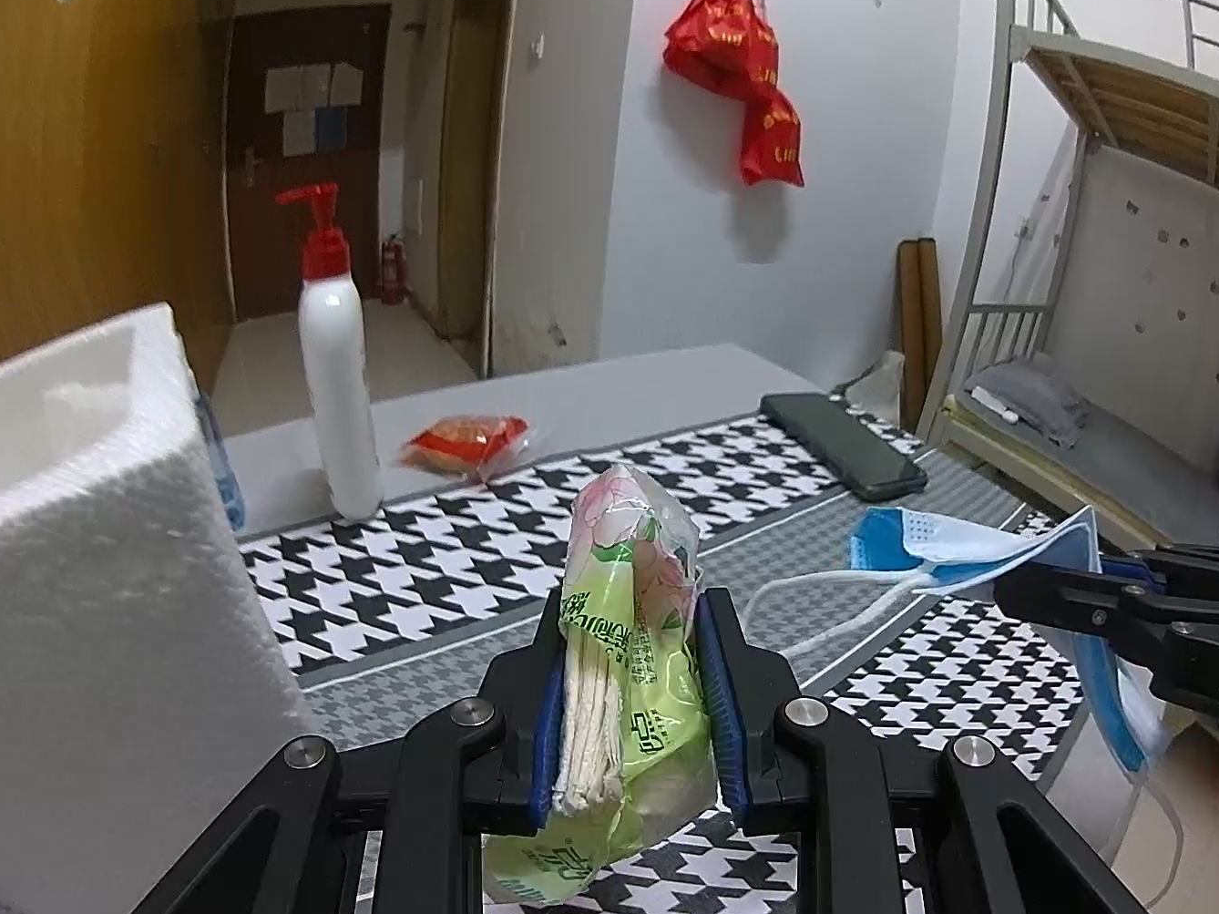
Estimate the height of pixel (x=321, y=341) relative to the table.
0.118 m
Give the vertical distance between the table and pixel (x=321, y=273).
0.152 m
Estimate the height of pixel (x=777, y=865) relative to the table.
0.000 m
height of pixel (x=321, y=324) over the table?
0.127 m
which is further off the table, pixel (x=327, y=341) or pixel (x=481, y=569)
Pixel (x=327, y=341)
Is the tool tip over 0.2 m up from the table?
No
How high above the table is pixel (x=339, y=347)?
0.113 m
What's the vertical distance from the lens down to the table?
0.211 m
